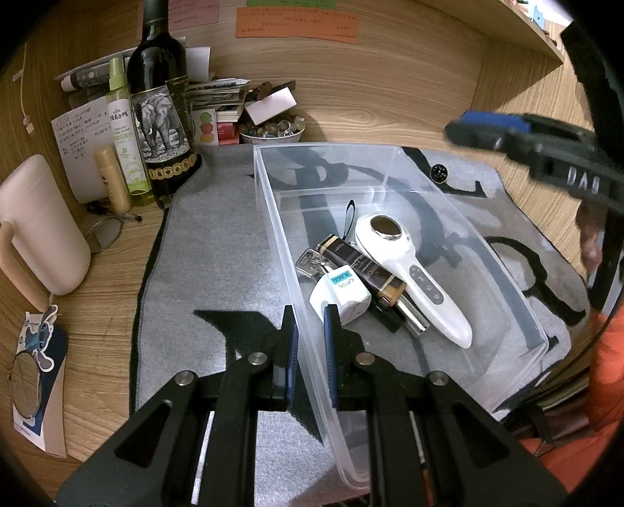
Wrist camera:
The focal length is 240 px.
**Say which is more distant from the camera: pixel (182, 68) or pixel (506, 211).**
Pixel (506, 211).

**How far into the scene is pixel (163, 256), counting from the camera?**
Approx. 211 millimeters.

**distance from camera to pixel (138, 389)?**
Approx. 129 millimeters.

**Measure the straight-line distance from pixel (178, 351) to pixel (138, 389).**
Approx. 52 millimeters.

